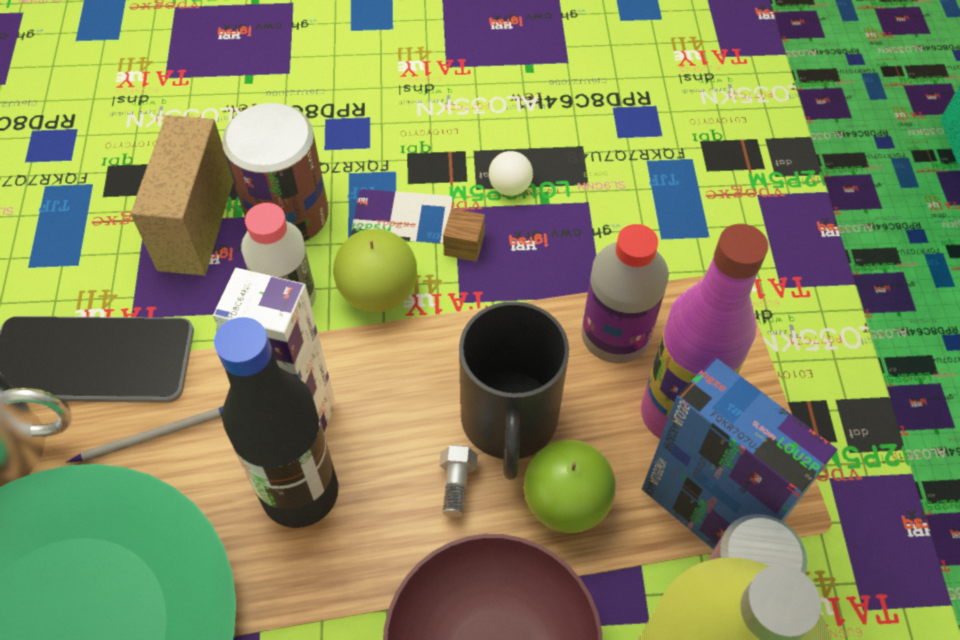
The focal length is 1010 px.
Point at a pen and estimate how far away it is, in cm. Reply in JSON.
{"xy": [147, 435], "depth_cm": 79.1}
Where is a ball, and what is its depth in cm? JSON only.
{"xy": [510, 173], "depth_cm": 89.6}
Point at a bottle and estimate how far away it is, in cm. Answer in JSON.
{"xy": [707, 322], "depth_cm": 66.3}
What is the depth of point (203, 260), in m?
0.870
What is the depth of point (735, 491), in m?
0.668
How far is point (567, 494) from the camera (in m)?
0.713
